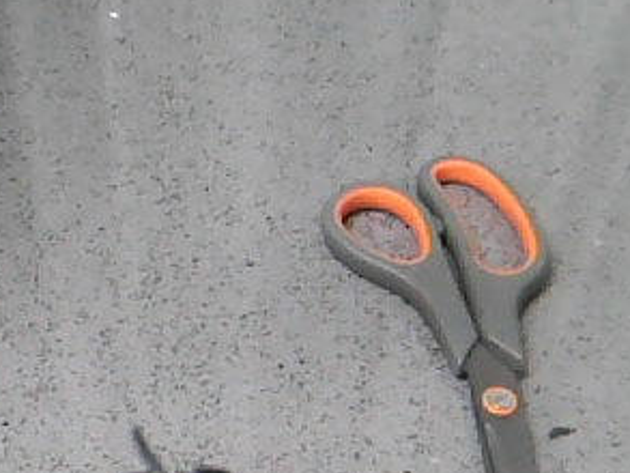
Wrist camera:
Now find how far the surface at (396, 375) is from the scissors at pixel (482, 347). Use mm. 30
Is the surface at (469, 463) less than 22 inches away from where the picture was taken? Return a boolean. true
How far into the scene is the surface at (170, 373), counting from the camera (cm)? 34.8
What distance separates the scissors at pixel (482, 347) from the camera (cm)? 35.8
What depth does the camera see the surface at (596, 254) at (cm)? 40.4
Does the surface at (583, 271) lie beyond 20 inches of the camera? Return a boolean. false
